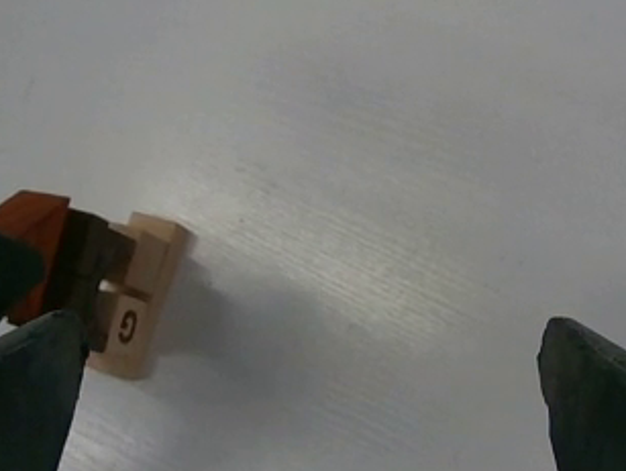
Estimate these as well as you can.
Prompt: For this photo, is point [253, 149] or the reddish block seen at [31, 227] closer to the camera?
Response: reddish block seen at [31, 227]

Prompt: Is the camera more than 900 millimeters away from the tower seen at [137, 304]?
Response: no

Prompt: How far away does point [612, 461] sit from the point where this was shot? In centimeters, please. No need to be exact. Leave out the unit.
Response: 11

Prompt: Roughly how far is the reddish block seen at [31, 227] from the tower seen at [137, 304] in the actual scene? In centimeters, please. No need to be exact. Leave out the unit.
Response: 9

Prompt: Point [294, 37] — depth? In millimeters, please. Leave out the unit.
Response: 470

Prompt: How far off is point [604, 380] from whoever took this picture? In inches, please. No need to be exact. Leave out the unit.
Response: 4

